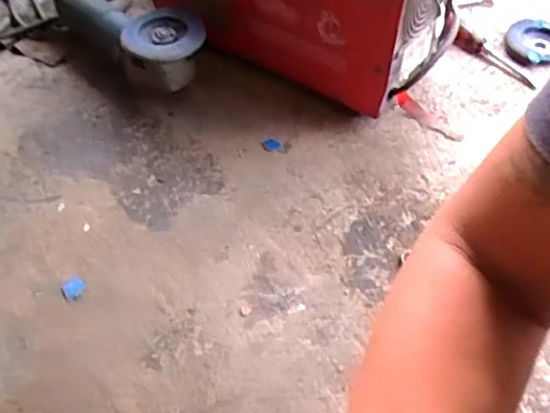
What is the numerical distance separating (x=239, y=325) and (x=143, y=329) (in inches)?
3.55

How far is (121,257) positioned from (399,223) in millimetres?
293

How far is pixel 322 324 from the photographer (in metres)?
0.554

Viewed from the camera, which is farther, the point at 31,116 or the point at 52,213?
the point at 31,116

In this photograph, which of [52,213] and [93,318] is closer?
[93,318]

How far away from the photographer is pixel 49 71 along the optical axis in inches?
30.54

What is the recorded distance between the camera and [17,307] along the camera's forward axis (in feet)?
1.829

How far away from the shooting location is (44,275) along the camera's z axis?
586mm

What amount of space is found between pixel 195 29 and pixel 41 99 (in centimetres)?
23.4

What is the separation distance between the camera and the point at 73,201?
2.097 ft

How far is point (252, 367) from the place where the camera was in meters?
0.528

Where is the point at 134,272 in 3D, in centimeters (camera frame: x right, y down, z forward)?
(-14.2, 6.7, 58.7)

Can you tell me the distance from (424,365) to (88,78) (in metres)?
0.620

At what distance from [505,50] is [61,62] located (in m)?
0.600

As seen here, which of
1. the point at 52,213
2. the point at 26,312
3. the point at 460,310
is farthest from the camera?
the point at 52,213

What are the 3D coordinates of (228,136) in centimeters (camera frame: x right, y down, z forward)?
(-5.6, -8.4, 70.7)

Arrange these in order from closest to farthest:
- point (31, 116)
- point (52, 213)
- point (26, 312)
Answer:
point (26, 312) < point (52, 213) < point (31, 116)

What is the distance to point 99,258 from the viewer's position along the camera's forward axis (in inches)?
23.48

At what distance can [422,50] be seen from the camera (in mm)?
701

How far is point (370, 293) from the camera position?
57.5 centimetres

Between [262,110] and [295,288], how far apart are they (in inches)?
9.85

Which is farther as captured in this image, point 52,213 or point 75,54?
point 75,54

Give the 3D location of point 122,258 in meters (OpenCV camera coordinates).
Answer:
(-0.156, 0.054, 0.597)
